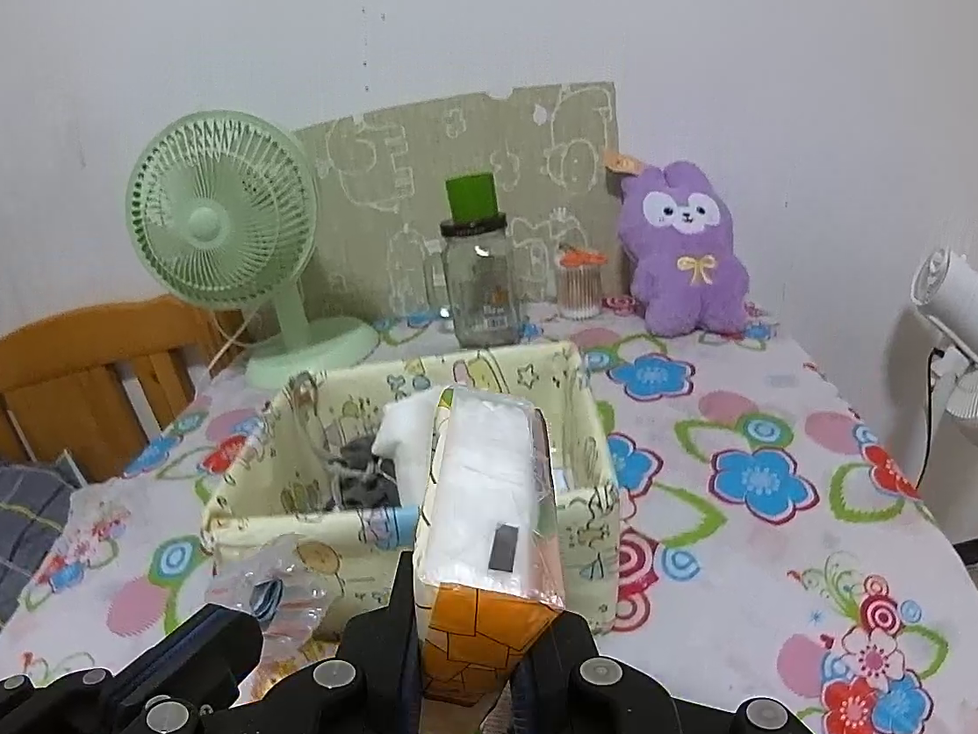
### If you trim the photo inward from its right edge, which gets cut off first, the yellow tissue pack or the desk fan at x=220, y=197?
the yellow tissue pack

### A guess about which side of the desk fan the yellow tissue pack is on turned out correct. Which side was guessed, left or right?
right

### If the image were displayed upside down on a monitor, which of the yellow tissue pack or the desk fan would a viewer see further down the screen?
the desk fan

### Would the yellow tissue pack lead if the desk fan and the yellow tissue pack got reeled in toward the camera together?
yes

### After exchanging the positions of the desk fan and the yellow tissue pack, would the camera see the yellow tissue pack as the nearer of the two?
no

